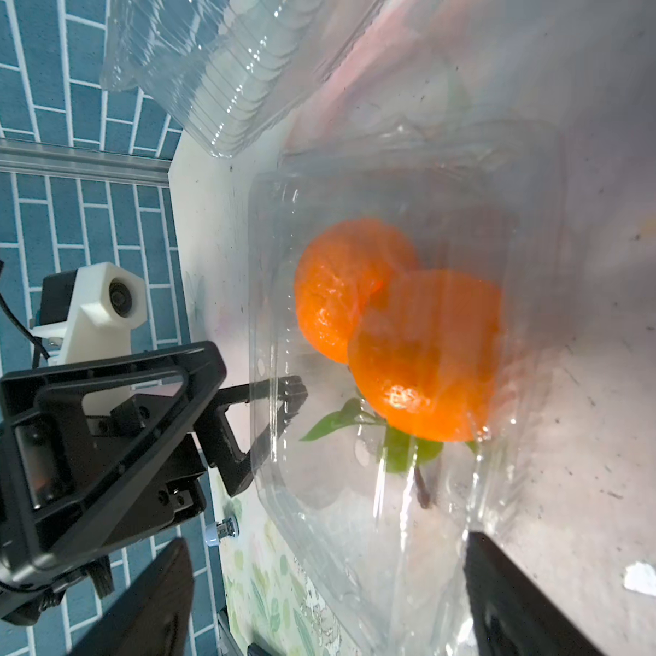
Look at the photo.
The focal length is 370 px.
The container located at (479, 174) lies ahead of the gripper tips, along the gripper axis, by 0.105m.
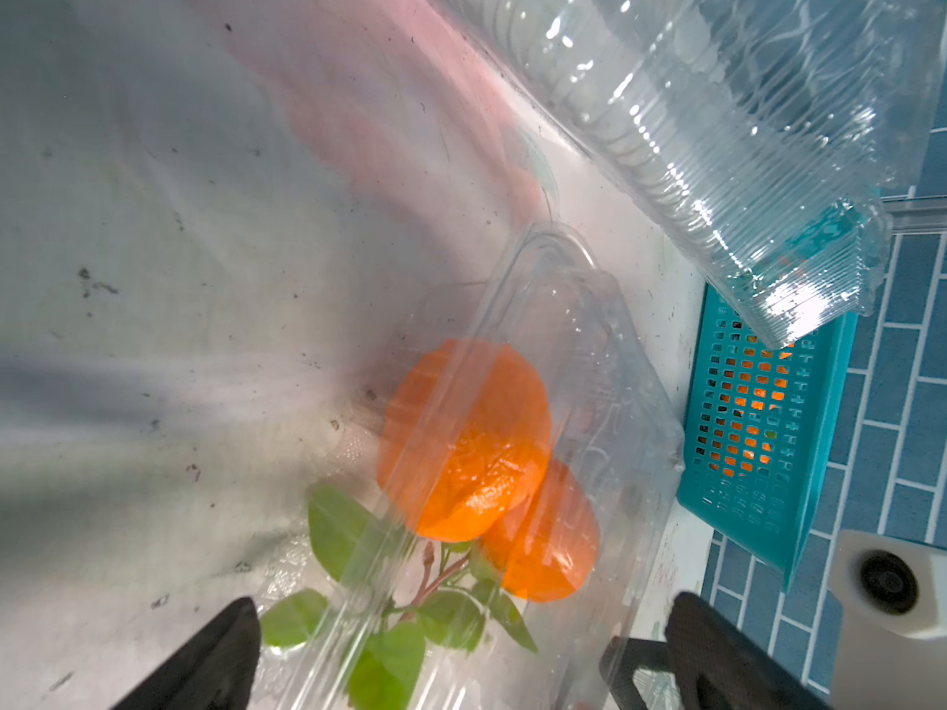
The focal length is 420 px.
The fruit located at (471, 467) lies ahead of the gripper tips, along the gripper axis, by 0.038m.
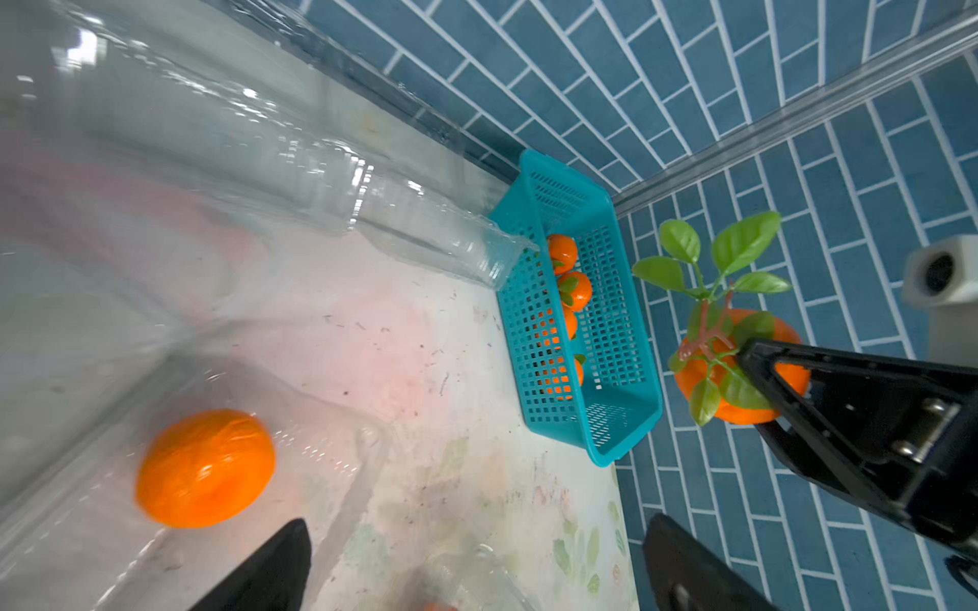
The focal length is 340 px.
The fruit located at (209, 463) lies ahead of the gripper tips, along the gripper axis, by 0.067m.
